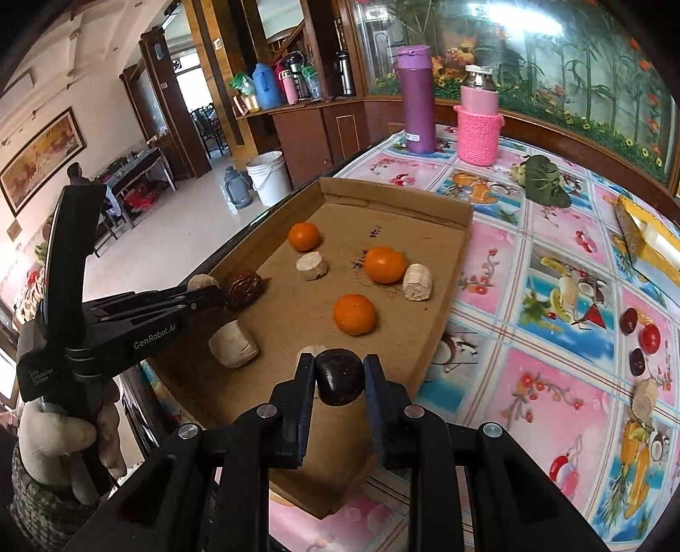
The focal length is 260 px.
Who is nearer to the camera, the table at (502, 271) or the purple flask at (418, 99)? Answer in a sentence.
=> Of the table at (502, 271) and the purple flask at (418, 99), the lower depth value goes to the table.
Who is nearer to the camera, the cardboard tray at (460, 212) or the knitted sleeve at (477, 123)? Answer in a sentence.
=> Of the cardboard tray at (460, 212) and the knitted sleeve at (477, 123), the lower depth value goes to the cardboard tray.
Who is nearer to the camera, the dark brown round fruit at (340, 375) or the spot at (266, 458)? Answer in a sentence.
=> Of the dark brown round fruit at (340, 375) and the spot at (266, 458), the lower depth value goes to the spot at (266, 458).
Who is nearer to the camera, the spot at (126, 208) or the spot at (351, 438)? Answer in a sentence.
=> Of the spot at (126, 208) and the spot at (351, 438), the lower depth value goes to the spot at (351, 438).
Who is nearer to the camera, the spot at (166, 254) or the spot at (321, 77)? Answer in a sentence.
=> Of the spot at (166, 254) and the spot at (321, 77), the lower depth value goes to the spot at (321, 77).
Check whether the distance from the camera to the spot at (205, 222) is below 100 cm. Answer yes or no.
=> No.
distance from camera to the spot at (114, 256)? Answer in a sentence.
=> The distance from the camera to the spot at (114, 256) is 215.8 cm.
